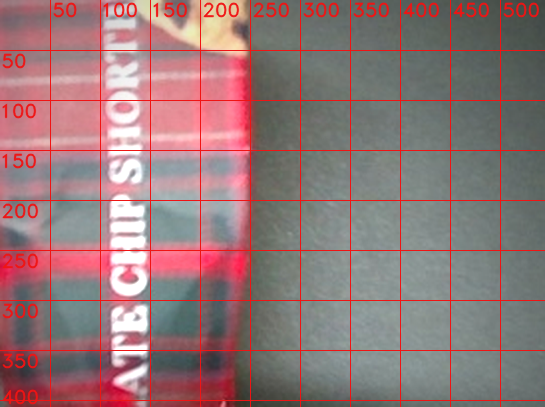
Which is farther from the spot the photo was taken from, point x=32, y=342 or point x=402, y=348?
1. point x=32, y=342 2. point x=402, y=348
2

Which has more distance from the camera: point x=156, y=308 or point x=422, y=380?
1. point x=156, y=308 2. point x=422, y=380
2

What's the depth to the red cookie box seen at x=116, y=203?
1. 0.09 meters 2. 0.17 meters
1

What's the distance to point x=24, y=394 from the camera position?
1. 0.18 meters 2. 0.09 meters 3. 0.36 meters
2

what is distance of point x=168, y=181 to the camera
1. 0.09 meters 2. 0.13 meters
1

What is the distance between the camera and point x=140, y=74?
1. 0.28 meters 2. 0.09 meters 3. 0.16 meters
2

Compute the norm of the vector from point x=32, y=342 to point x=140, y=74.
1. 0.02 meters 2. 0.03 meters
2

